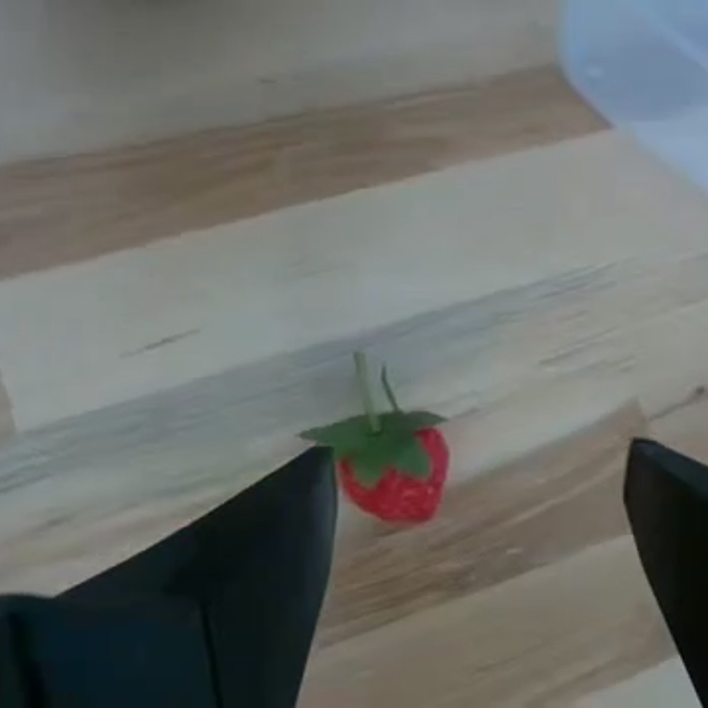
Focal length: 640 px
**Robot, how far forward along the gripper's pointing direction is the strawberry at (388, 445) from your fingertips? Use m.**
0.071m

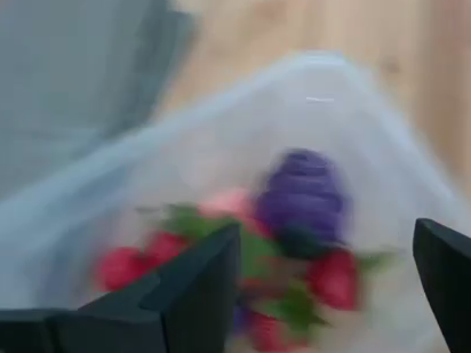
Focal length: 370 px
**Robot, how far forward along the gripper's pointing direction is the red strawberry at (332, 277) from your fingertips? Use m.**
0.057m

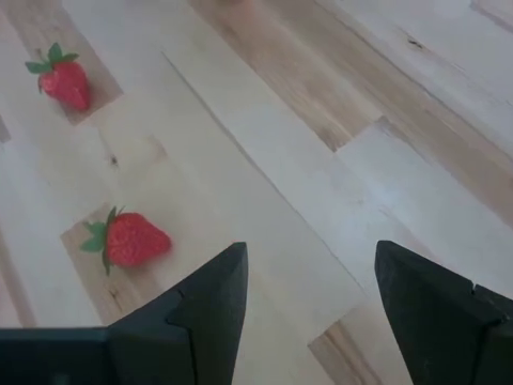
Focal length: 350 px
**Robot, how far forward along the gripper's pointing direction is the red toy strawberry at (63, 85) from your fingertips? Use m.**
0.167m

